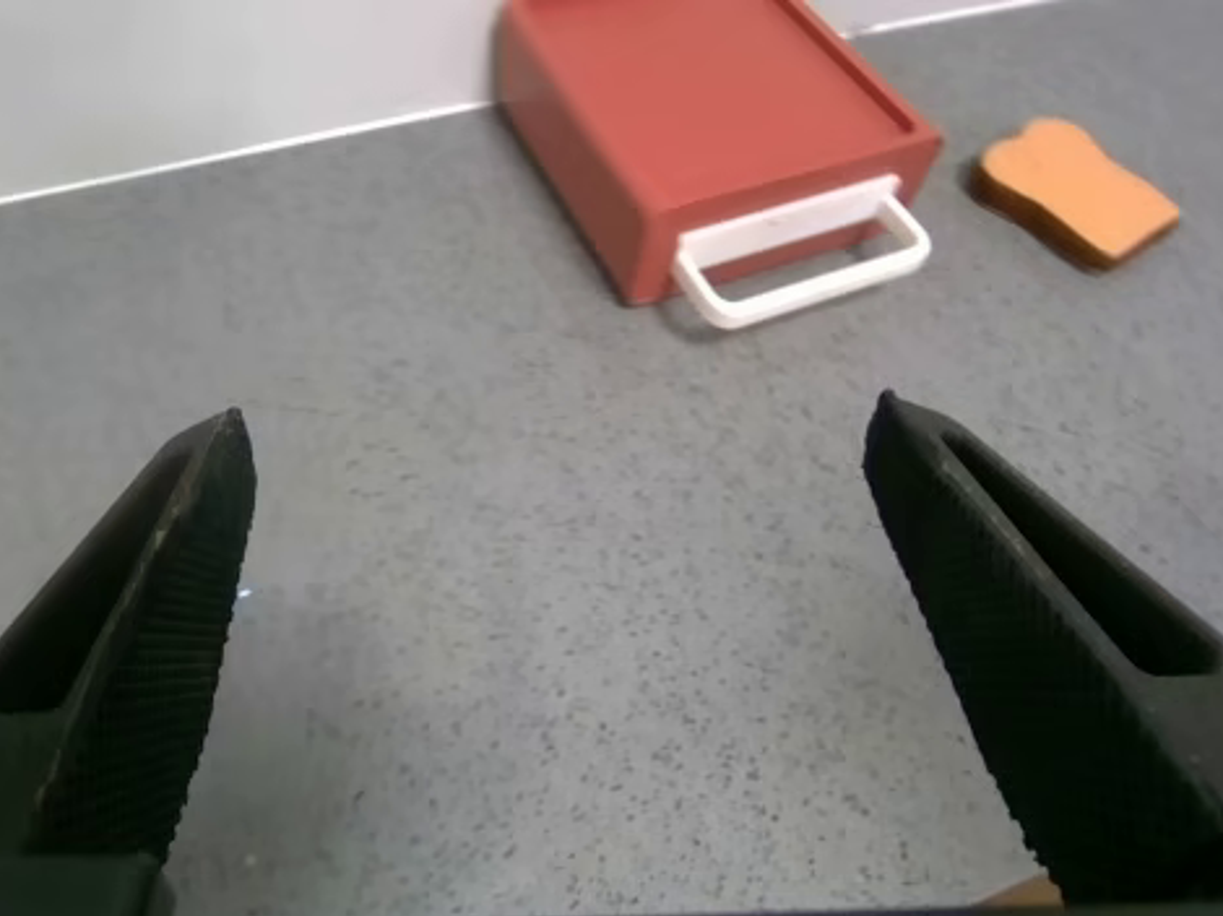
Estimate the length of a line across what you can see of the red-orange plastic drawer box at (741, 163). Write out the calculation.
Actual span ≈ 23.5 cm
Edges: (539, 163), (930, 163)
Span in pixels = 930 − 539 = 391 px
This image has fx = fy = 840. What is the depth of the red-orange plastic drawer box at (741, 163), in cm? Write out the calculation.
Distance from the camera = focal length × actual span ÷ span in pixels = 840 × 23.5 ÷ 391 = 50.5 cm
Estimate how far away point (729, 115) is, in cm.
49.5
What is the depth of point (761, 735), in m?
0.38
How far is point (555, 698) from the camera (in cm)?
38.7
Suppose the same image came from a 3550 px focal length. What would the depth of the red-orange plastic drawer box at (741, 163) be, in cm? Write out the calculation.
Distance from the camera = focal length × actual span ÷ span in pixels = 3550 × 23.5 ÷ 391 = 213.4 cm
